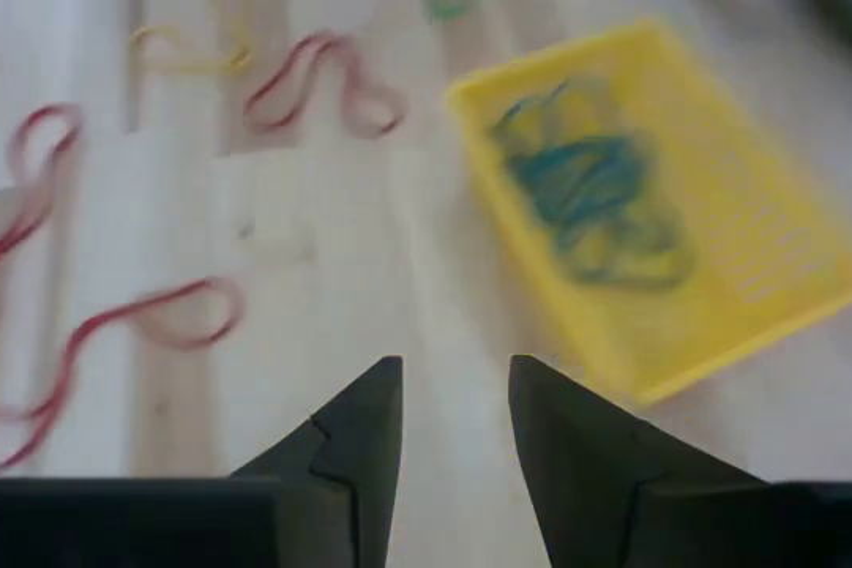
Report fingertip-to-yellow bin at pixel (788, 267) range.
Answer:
approx 0.185 metres
